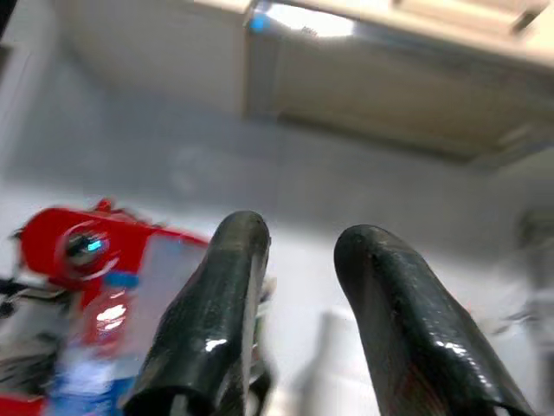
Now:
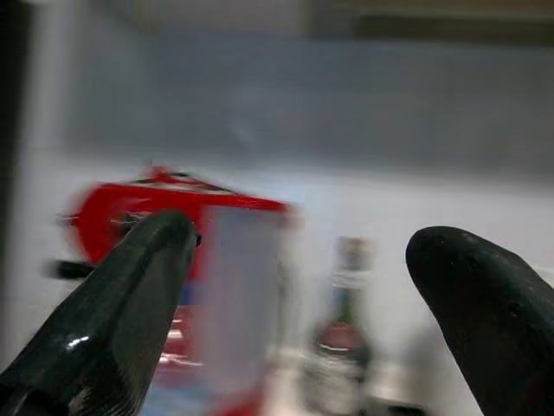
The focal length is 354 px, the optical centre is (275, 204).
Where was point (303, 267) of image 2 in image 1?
hidden
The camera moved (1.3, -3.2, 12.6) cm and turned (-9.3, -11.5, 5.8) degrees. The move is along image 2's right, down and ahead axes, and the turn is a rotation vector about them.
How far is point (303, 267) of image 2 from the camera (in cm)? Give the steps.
Match in image 1: hidden, so can't triangulate
Depth by eye ≈ 54.2 cm
